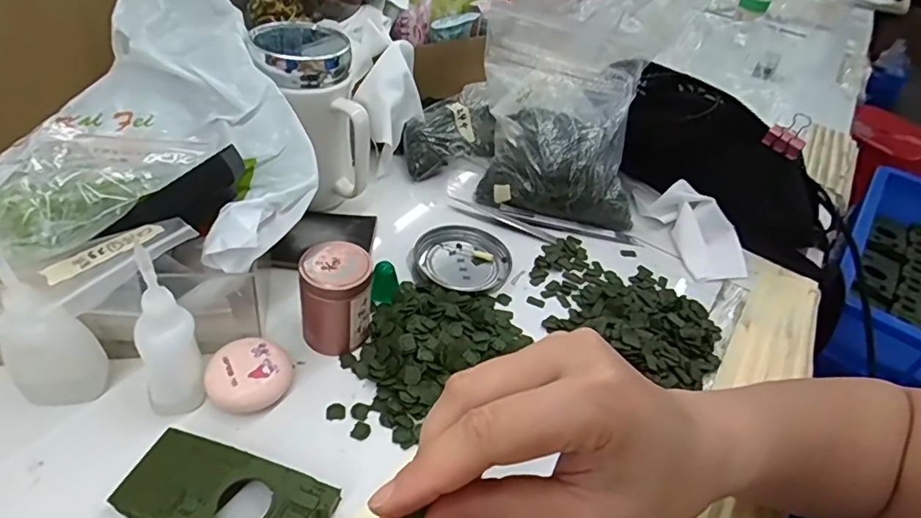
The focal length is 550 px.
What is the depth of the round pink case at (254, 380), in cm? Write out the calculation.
Endpoints: (204, 375), (293, 375)
True size ≈ 5.4 cm
Size in pixels = 293 − 204 = 89 px
Depth = focal length × true size ÷ size in pixels = 550 × 5.4 ÷ 89 = 33.4 cm
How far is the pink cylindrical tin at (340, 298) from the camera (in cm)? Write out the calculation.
Endpoints: (335, 241), (335, 356)
True size ≈ 7.6 cm
Size in pixels = 356 − 241 = 115 px
Depth = focal length × true size ÷ size in pixels = 550 × 7.6 ÷ 115 = 36.3 cm
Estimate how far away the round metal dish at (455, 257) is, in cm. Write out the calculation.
Endpoints: (413, 247), (511, 269)
True size ≈ 8.4 cm
Size in pixels = √((511 − 413)² + (269 − 247)²) = 100 px
Depth = focal length × true size ÷ size in pixels = 550 × 8.4 ÷ 100 = 46.2 cm
